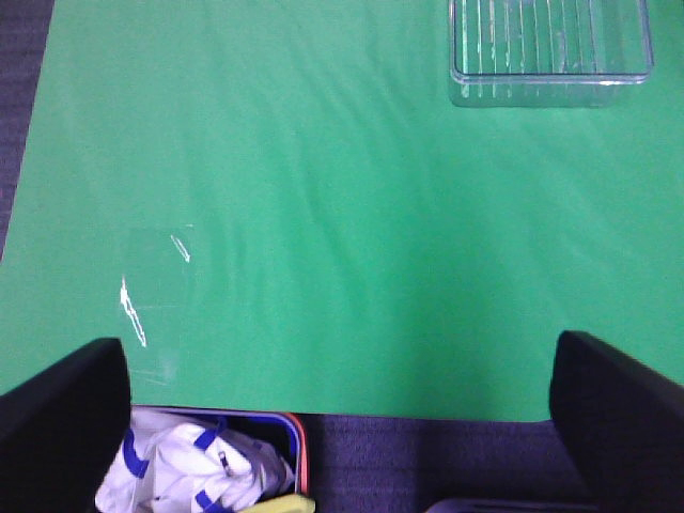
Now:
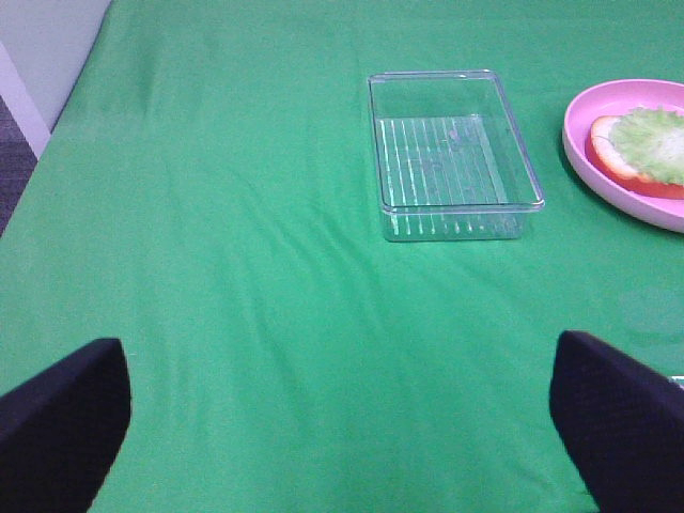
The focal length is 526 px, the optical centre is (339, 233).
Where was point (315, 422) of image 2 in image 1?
[364, 303]
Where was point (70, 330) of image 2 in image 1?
[124, 194]
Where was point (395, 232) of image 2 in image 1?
[464, 96]
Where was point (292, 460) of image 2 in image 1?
[341, 336]
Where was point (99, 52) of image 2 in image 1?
out of view
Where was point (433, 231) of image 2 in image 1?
[509, 95]
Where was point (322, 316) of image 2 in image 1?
[375, 193]
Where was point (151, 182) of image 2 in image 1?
[187, 15]
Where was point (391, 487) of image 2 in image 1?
[432, 368]
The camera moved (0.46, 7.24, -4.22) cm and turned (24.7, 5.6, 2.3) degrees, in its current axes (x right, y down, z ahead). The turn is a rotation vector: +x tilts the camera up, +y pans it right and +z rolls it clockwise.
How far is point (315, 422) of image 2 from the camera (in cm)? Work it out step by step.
In image 1: (364, 303)
Lens distortion: small
Corrected for the turn = (364, 303) rotated by (-24.7, -5.6, -2.3) degrees = (320, 565)
Shift in y = 565 − 422 = 143 px
Pixels from centre = 565 − 233 = 332 px
Depth = (focal length × move down − pixels from centre × move ahead) ÷ shift = (526 × 7.24 − 332 × (-4.22)) ÷ 143 = (3808.24 − (-1401.04)) ÷ 143 = 5209.28 ÷ 143 = 36.4 cm
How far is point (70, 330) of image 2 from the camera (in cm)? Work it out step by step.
In image 1: (124, 194)
Lens distortion: small
Corrected for the turn = (124, 194) rotated by (-24.7, -5.6, -2.3) degrees = (46, 445)
Shift in y = 445 − 330 = 115 px
Pixels from centre = 445 − 233 = 212 px
Depth = (focal length × move down − pixels from centre × move ahead) ÷ shift = (526 × 7.24 − 212 × (-4.22)) ÷ 115 = (3808.24 − (-894.64)) ÷ 115 = 4702.88 ÷ 115 = 40.9 cm
